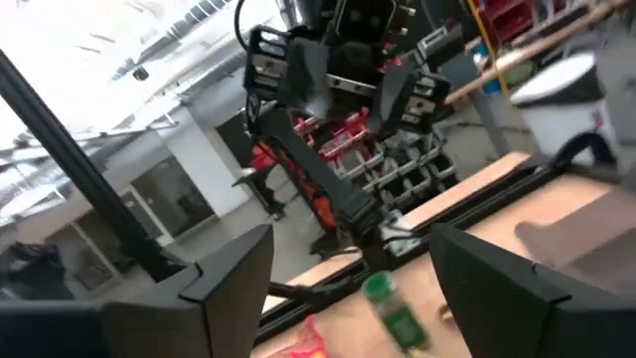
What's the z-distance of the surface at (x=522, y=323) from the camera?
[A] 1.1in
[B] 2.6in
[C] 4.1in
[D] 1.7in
B
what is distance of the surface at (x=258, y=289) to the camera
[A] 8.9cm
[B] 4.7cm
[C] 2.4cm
A
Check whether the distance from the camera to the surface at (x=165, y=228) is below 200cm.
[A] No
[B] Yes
A
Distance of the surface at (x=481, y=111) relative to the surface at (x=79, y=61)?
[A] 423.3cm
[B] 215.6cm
A
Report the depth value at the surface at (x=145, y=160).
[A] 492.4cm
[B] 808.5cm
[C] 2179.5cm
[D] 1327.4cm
A
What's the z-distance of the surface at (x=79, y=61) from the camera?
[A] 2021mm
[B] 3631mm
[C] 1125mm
B
